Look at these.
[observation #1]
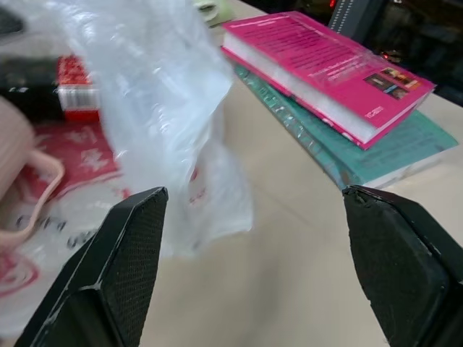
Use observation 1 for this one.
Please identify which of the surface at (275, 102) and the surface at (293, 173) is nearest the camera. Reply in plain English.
Looks like the surface at (293, 173).

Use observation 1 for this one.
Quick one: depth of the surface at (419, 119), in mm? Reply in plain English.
The depth is 347 millimetres.

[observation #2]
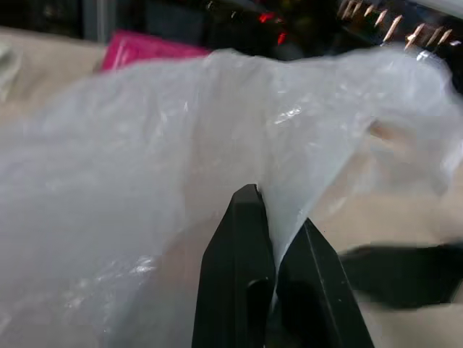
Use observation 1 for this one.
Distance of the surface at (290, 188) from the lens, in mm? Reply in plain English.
282 millimetres.

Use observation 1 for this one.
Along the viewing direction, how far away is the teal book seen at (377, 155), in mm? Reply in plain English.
That's 291 millimetres.

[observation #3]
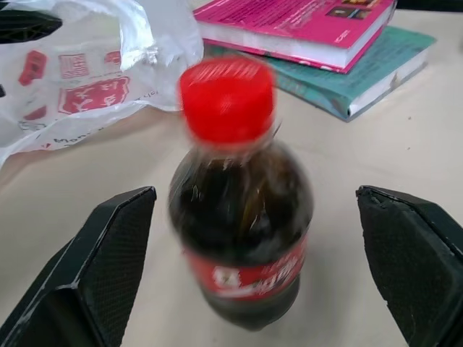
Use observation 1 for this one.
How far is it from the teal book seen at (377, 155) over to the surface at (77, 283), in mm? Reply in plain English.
The distance is about 301 millimetres.

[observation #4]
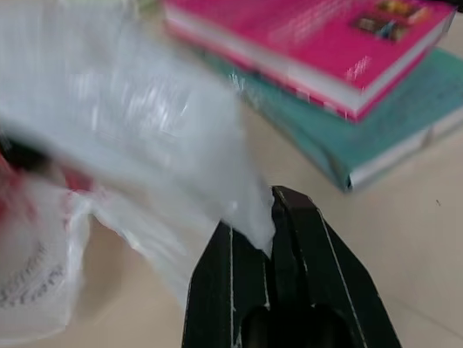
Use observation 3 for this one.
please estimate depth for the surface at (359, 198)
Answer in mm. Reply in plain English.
Somewhere near 96 millimetres.

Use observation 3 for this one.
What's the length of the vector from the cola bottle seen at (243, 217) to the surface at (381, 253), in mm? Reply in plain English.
~43 millimetres

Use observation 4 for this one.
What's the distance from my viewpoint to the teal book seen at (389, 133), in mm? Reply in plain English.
Its depth is about 250 millimetres.

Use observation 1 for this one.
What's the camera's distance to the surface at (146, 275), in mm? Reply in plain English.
Looks like 78 millimetres.

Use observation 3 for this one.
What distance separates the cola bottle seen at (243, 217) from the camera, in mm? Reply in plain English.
96 millimetres from the camera.

